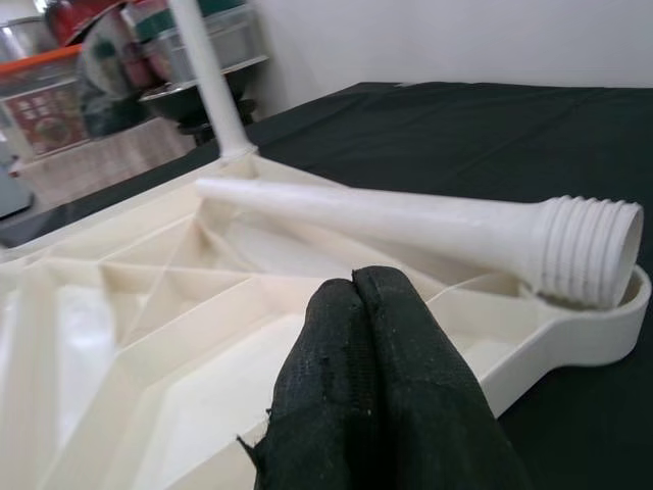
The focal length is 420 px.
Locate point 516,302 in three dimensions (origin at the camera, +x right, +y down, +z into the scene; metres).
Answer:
(0.085, 0.026, 0.188)

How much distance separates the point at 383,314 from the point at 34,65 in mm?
1470

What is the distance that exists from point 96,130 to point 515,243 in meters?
1.39

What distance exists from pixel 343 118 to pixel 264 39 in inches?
22.38

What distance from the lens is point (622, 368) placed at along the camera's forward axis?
0.18 metres

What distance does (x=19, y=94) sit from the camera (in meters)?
1.16

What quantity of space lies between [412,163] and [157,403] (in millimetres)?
368

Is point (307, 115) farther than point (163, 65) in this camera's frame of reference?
No

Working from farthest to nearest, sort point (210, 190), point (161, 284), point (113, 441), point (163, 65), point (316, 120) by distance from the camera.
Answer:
point (163, 65)
point (316, 120)
point (210, 190)
point (161, 284)
point (113, 441)

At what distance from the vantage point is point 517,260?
0.19 metres

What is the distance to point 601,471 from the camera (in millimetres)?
153

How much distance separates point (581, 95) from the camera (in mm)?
530

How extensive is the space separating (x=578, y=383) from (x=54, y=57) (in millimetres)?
1473

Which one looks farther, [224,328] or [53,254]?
[53,254]

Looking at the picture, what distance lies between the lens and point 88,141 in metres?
1.27

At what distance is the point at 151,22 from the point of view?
3.465ft

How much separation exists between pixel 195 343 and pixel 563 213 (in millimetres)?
221

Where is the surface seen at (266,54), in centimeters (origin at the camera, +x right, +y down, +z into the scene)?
(-17.7, -54.0, 117.5)

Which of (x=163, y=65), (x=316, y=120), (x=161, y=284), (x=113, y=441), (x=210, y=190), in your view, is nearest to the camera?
(x=113, y=441)

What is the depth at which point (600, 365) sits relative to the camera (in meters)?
0.19

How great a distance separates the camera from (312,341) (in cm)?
6.9

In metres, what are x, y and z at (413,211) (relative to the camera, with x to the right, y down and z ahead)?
(0.049, -0.019, 0.238)

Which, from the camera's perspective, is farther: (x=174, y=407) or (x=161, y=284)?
(x=161, y=284)
